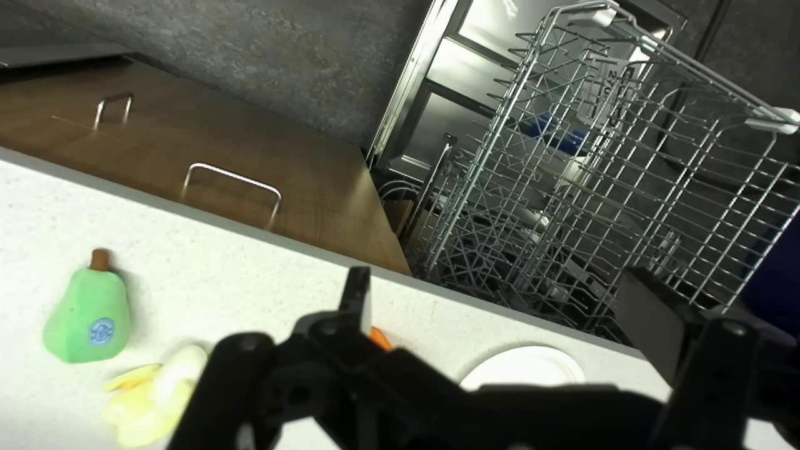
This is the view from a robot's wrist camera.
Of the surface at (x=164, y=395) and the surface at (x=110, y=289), the surface at (x=164, y=395) is higher.
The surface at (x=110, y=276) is 1.7 cm above the work surface.
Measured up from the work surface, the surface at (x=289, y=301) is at 0.0 cm.
